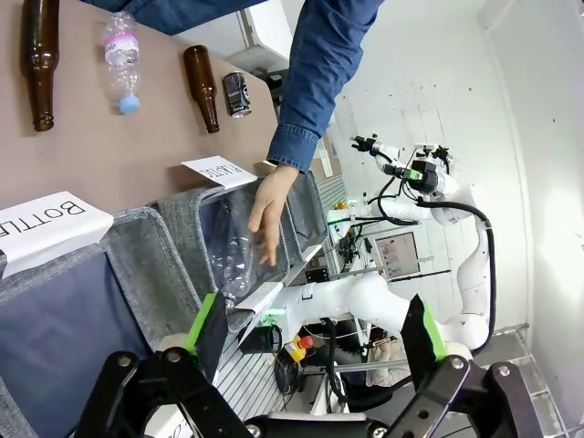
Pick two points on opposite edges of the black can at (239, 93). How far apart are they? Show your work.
Real span ≈ 5.8 cm
Edge pixels: (225, 96), (248, 92)
Apparent span = √((248 - 225)² + (96 - 92)²) = 23 px
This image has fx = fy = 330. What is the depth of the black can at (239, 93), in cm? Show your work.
Distance from the camera = focal length × real span / apparent span = 330 × 5.8 / 23 = 83.2 cm
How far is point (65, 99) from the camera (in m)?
0.346
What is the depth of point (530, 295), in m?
2.506
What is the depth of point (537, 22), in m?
1.601
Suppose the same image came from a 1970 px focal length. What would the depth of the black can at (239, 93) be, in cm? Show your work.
Distance from the camera = focal length × real span / apparent span = 1970 × 5.8 / 23 = 496.8 cm
